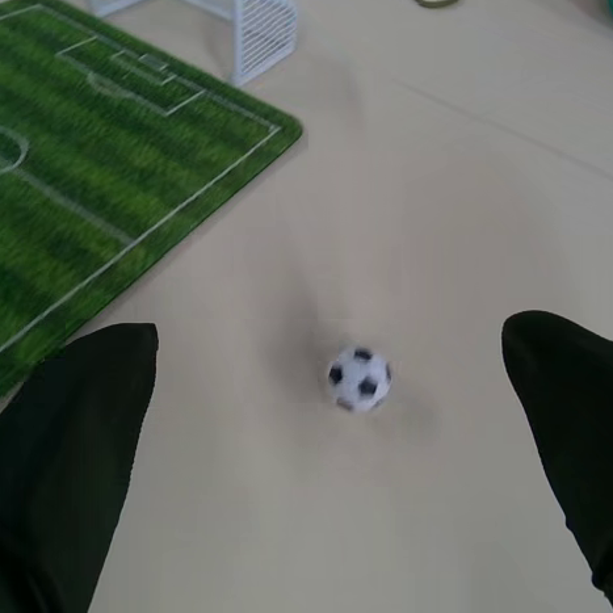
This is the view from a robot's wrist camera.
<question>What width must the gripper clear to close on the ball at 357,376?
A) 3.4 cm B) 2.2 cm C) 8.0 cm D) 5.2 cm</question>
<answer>B</answer>
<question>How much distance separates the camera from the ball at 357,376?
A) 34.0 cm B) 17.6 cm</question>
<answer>B</answer>
